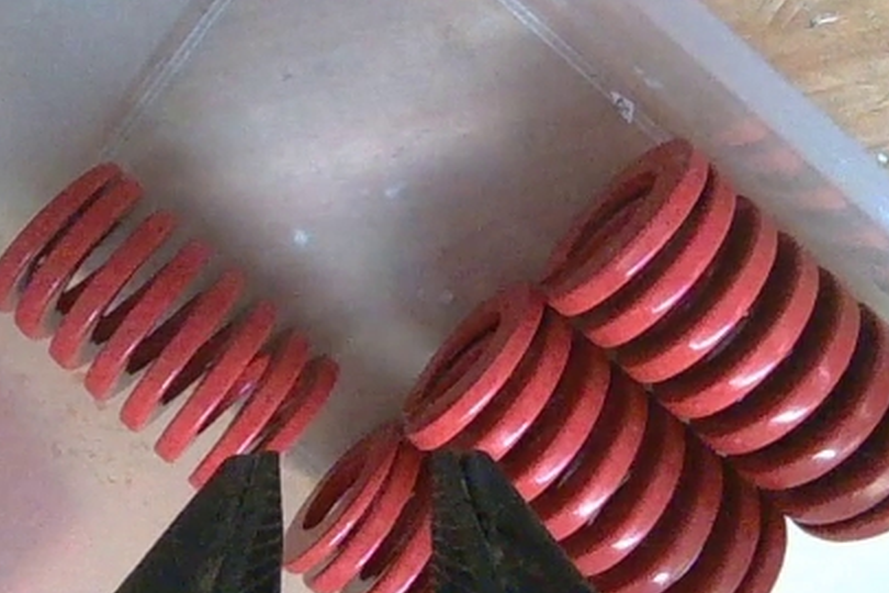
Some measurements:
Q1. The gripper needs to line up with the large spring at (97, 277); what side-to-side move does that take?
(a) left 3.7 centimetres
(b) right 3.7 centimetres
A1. (a)

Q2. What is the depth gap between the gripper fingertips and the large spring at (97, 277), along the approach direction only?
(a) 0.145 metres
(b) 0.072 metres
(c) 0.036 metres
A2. (c)

